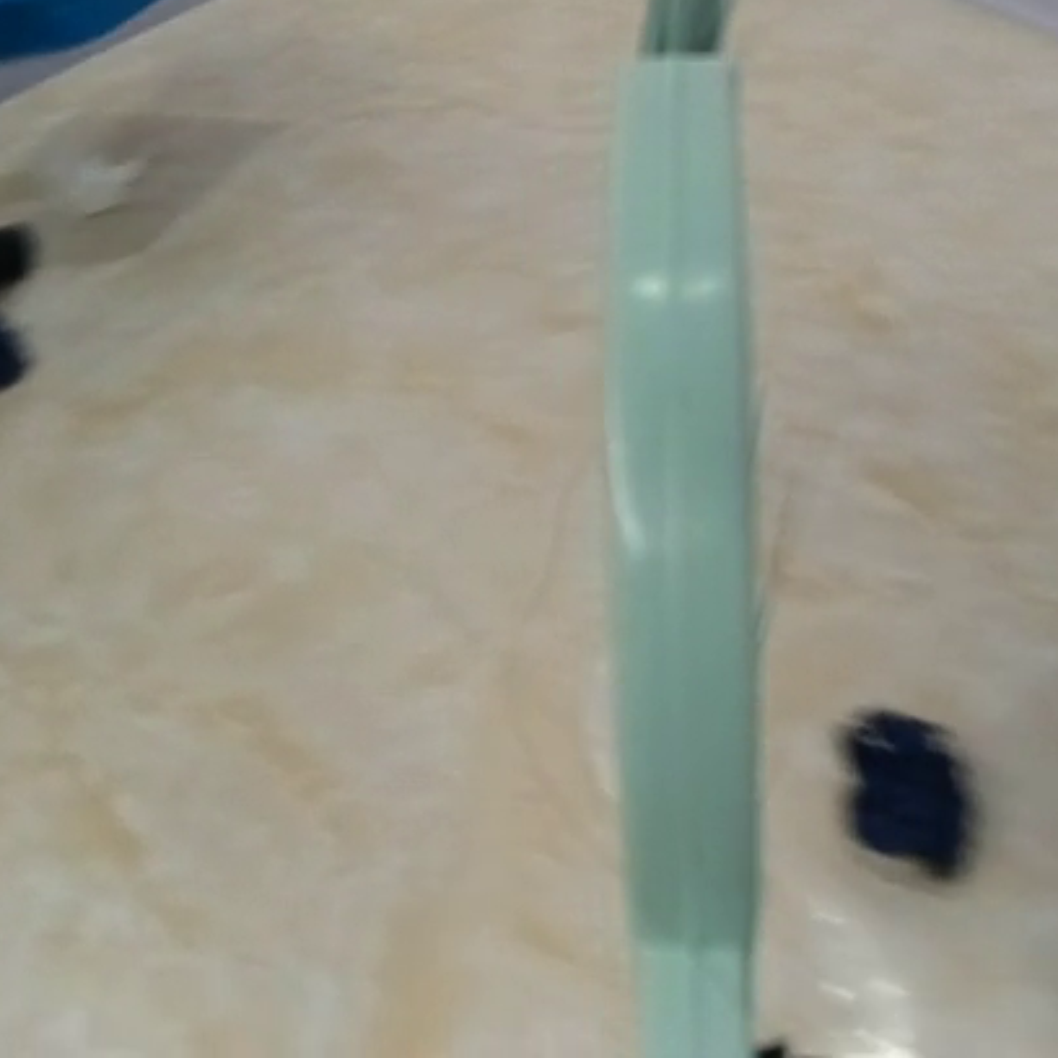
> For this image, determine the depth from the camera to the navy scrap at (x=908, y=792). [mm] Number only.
314
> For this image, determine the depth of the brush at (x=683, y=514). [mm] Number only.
86
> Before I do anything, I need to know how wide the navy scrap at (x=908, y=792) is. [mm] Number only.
30
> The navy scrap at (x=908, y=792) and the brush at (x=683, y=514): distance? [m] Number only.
0.249
